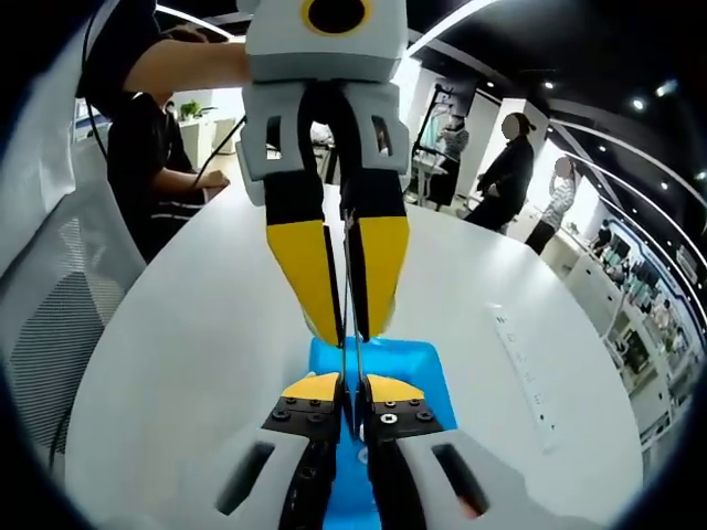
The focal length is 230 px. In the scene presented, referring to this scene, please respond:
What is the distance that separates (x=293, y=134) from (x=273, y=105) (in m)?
0.022

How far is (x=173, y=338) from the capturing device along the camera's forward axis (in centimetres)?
19.1

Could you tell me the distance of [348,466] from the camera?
0.148 m

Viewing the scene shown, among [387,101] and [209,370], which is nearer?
[387,101]

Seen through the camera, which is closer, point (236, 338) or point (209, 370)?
point (209, 370)

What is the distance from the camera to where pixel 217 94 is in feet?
9.393

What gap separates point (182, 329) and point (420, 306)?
1.060 ft

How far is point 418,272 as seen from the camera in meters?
0.417

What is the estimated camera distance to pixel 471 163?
3761 millimetres

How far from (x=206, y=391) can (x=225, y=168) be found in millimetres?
3358

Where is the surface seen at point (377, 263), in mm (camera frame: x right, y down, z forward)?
(9, -3, 88)

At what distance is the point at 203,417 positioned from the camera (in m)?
0.144

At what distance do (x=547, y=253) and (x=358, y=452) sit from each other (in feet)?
11.037

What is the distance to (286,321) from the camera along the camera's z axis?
0.853 feet

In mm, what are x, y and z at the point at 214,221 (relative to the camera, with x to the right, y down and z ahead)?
(-264, -93, 380)

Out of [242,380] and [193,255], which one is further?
[193,255]

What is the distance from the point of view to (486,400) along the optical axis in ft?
0.750
